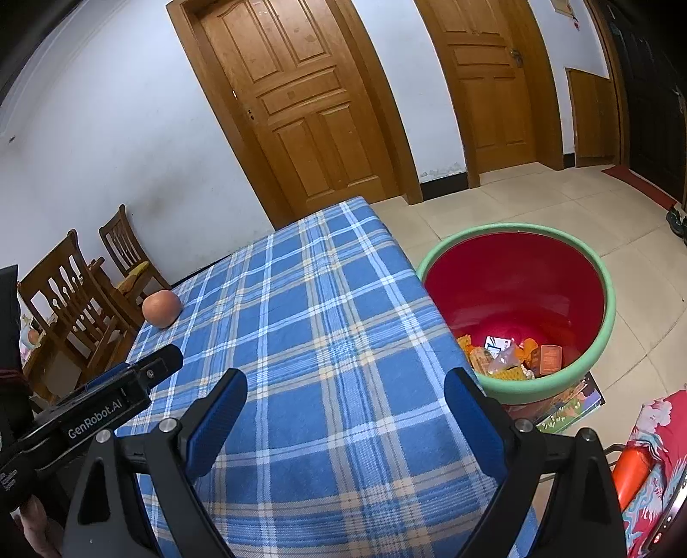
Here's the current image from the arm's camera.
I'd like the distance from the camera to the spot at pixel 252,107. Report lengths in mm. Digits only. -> 1293
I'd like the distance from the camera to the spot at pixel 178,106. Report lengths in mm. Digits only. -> 1007
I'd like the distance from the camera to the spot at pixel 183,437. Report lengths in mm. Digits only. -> 64
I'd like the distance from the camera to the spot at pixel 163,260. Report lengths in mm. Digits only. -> 1659
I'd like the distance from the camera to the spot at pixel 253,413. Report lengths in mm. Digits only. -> 217
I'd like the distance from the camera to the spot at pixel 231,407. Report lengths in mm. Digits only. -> 94
